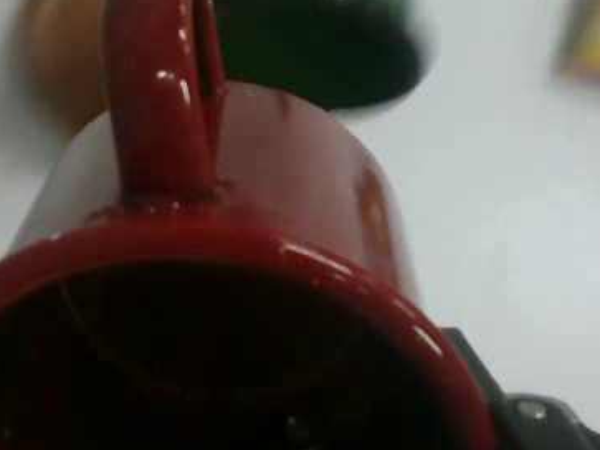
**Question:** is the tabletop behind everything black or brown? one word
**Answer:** White

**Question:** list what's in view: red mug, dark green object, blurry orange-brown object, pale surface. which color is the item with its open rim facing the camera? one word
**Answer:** Red

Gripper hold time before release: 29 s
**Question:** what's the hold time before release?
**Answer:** 29 s

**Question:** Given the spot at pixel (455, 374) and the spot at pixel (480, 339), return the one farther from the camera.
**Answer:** spot at pixel (480, 339)

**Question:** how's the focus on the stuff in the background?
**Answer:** blurry, out of focus

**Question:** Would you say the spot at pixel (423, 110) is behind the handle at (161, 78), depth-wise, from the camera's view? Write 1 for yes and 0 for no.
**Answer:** 1

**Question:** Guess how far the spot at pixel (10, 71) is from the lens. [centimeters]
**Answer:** 45.0

